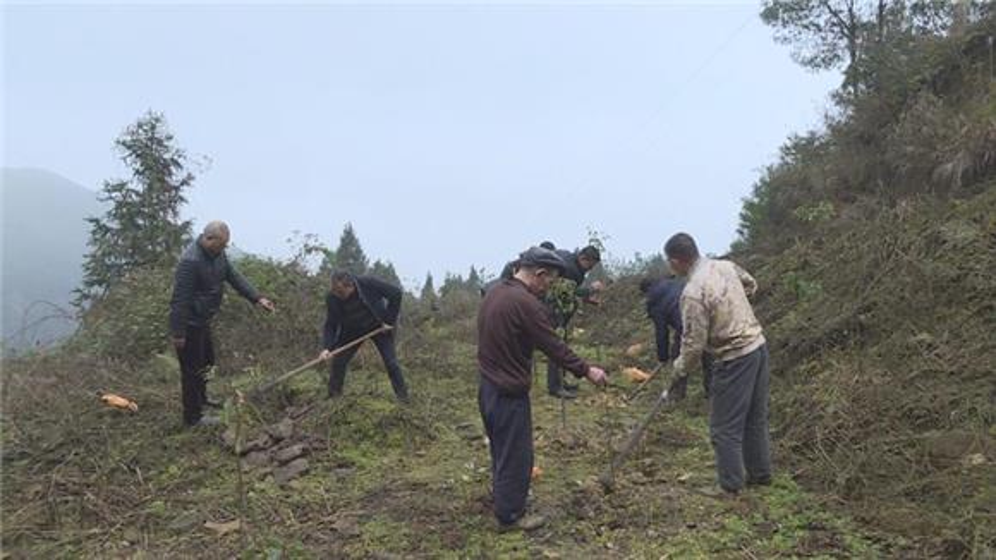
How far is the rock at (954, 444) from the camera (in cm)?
458.6
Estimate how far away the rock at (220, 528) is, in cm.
452.7
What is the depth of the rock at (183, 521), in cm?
467.2
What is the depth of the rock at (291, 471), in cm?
552.0
